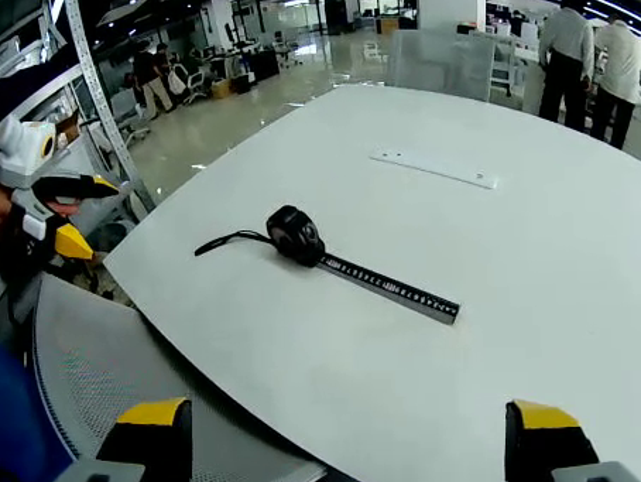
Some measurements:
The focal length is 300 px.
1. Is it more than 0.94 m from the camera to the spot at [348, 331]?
nope
